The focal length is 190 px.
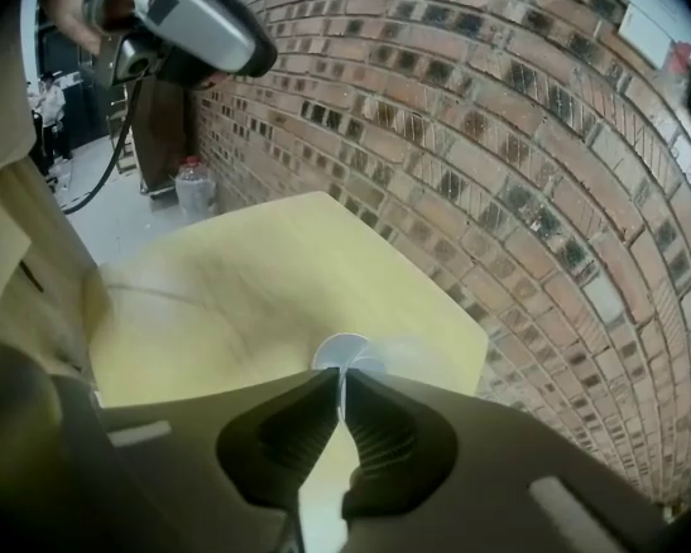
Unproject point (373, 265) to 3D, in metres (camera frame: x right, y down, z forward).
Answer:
(0.060, -0.023, 0.410)

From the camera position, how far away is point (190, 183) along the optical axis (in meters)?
0.922

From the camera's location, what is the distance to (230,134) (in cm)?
74.1

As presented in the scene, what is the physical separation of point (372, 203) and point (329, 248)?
17.2 centimetres

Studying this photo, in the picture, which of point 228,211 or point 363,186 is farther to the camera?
point 228,211

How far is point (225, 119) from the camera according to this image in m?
0.711

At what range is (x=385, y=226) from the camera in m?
0.468

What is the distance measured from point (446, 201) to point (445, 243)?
9.0cm

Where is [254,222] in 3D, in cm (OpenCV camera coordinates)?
(-19.4, -11.5, 37.6)

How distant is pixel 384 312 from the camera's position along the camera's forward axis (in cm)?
34.5

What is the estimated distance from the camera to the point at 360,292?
1.164ft

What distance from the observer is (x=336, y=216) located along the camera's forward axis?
481 millimetres

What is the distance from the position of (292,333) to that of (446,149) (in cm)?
42.0

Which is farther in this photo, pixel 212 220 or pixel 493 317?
pixel 493 317

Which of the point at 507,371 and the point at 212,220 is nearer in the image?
the point at 212,220

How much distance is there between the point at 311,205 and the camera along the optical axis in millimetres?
478

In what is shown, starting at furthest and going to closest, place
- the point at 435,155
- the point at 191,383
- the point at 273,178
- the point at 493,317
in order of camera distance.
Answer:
1. the point at 273,178
2. the point at 493,317
3. the point at 435,155
4. the point at 191,383

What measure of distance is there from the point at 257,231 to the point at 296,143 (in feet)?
1.196

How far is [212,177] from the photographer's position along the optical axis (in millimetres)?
1019

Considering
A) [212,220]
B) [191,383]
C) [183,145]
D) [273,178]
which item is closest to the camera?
[191,383]

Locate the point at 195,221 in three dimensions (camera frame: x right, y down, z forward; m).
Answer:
(-1.081, -0.394, 1.135)

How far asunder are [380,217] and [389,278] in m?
0.164

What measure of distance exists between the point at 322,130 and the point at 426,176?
12.23 inches
